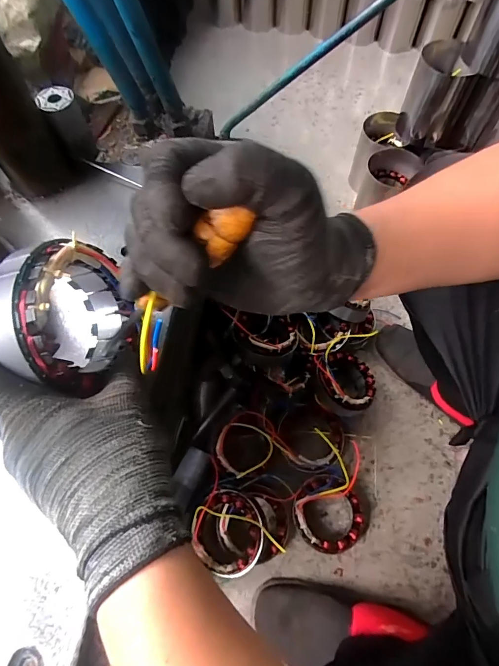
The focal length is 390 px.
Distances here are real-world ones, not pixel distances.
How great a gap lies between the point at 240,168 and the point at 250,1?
4.832 ft

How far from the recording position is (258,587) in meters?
0.64

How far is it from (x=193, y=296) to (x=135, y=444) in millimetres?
91

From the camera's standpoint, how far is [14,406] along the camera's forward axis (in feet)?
0.76

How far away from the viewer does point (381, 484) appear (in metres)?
0.70

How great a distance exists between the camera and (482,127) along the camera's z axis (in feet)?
2.70

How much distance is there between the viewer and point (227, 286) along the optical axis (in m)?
0.25

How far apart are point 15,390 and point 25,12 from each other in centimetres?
53.4

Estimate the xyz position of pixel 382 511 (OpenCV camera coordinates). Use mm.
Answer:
(232, 309, 689)

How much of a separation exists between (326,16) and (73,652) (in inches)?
64.60

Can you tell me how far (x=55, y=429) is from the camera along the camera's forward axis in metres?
0.23

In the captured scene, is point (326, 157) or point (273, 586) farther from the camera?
point (326, 157)

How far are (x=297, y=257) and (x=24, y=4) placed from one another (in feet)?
1.87

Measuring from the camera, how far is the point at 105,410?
235 mm

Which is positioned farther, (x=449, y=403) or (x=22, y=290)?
(x=449, y=403)

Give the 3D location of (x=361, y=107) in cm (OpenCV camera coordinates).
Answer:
(33.8, -68.0, 112.3)

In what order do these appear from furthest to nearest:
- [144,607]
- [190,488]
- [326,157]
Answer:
[326,157], [190,488], [144,607]

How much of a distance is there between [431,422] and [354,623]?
0.36 metres

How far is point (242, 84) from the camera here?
1320mm

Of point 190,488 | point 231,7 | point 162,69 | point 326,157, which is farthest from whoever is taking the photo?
point 231,7

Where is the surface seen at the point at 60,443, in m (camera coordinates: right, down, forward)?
(-0.106, 0.061, 0.222)

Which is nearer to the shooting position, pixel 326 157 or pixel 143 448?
pixel 143 448

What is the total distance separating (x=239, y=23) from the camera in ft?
4.18
